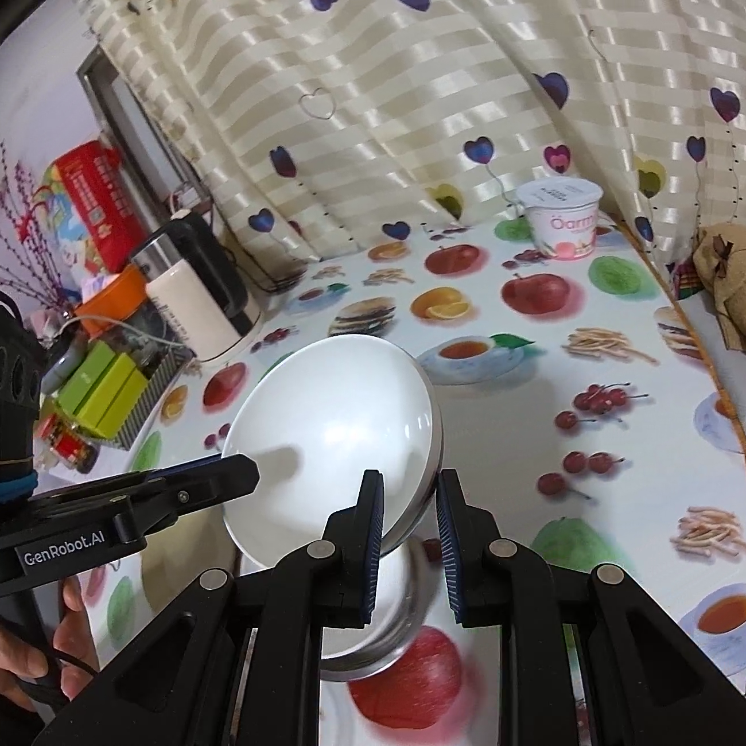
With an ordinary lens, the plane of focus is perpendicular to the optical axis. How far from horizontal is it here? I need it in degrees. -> 50°
